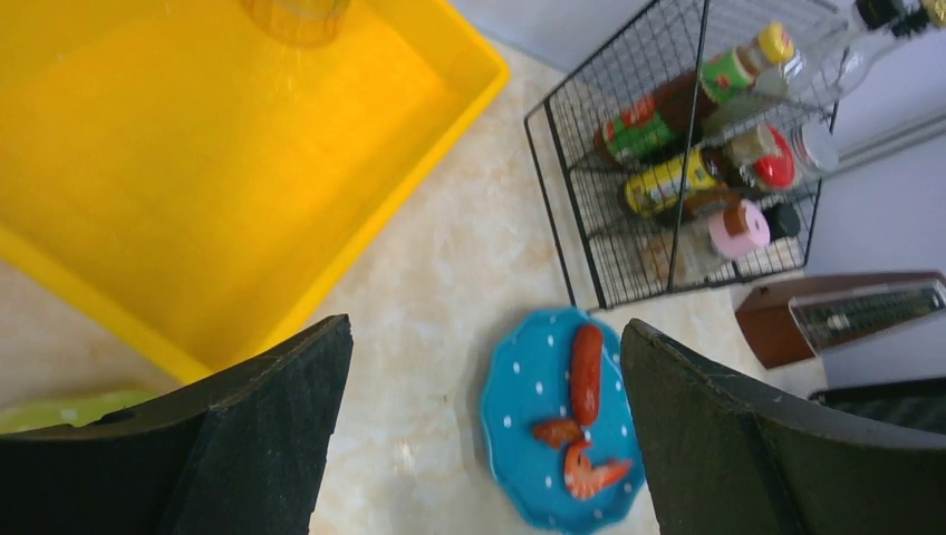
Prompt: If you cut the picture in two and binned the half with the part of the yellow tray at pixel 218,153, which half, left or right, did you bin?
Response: left

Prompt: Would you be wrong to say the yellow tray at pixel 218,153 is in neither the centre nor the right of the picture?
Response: no

